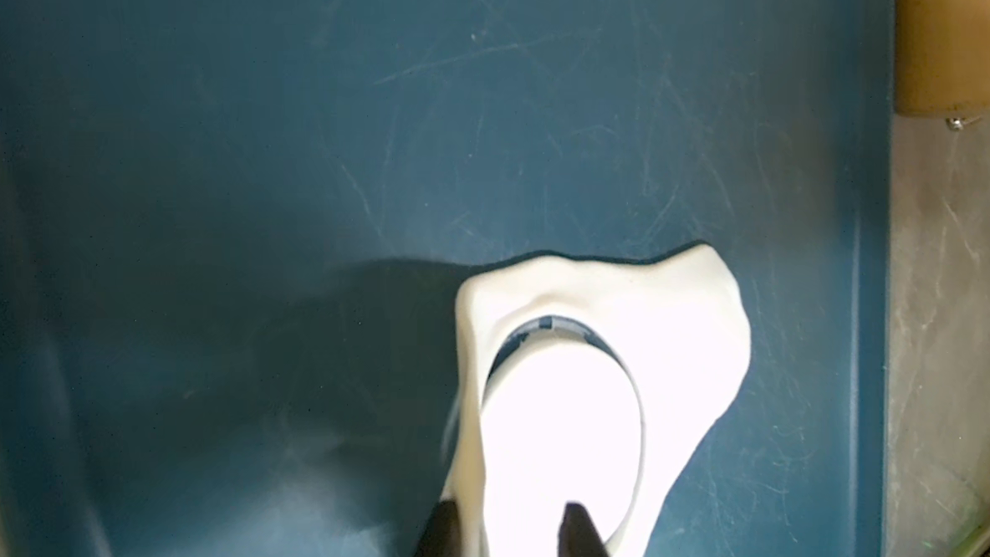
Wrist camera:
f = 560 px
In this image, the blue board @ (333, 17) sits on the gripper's left.
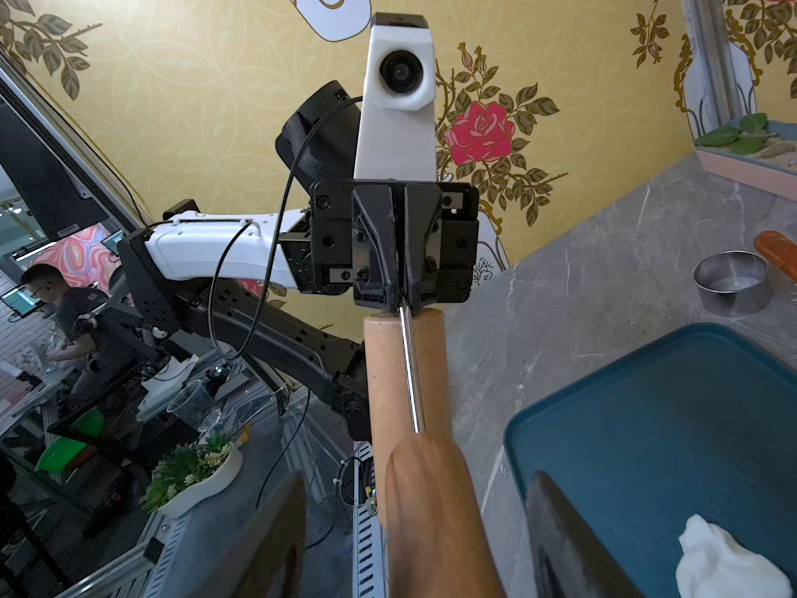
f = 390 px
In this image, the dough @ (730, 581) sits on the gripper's right.
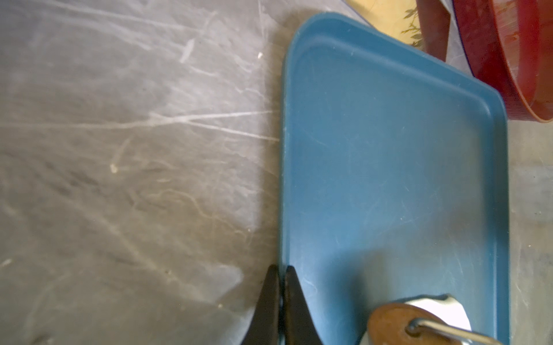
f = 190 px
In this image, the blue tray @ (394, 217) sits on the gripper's right.
